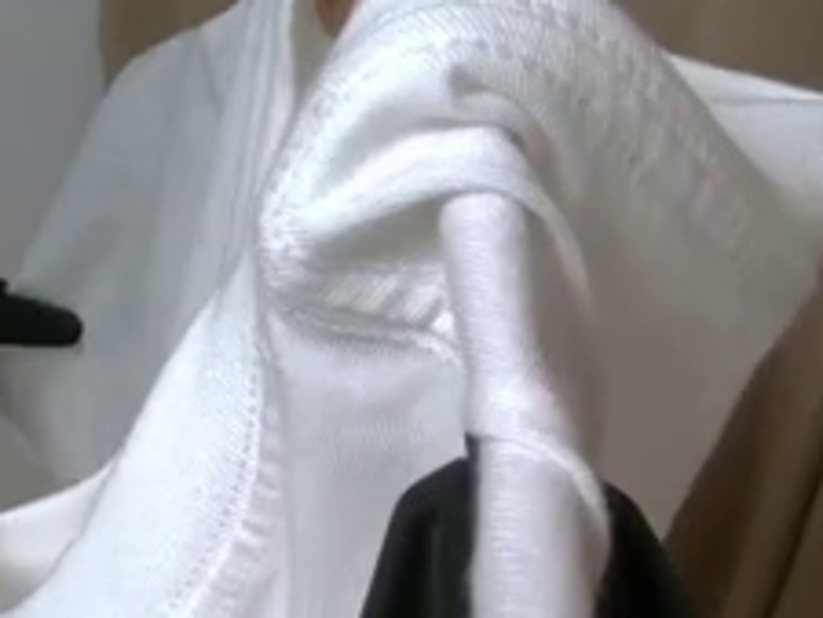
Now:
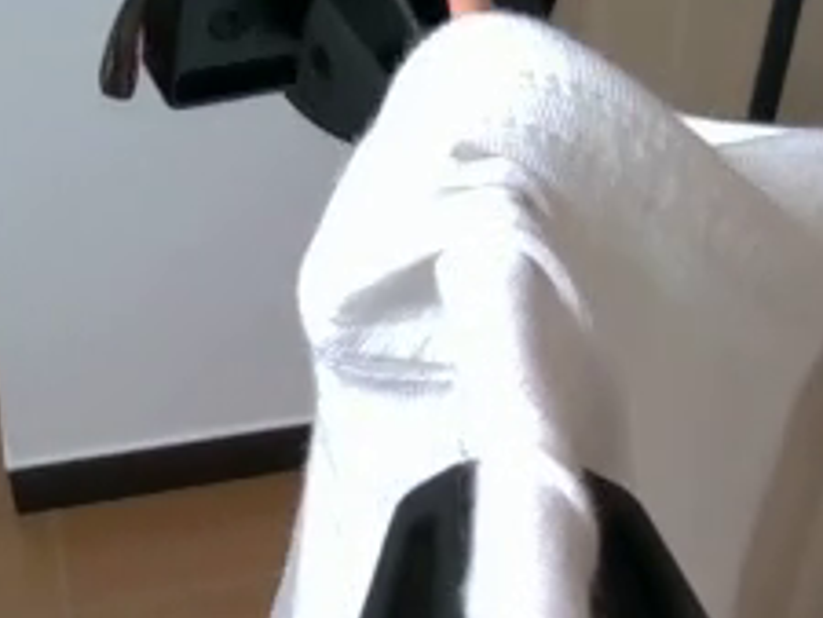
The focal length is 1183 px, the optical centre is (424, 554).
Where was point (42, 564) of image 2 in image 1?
out of view
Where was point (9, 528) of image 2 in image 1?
out of view
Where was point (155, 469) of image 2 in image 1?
out of view
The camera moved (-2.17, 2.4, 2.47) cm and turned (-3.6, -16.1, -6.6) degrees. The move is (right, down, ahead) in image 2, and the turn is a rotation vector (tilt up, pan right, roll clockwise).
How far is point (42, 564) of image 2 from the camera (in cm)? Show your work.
Same point in image 1: out of view, so can't triangulate
Estimated depth ~ 180.8 cm
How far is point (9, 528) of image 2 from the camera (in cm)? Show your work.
Same point in image 1: out of view, so can't triangulate
Estimated depth ~ 186.8 cm
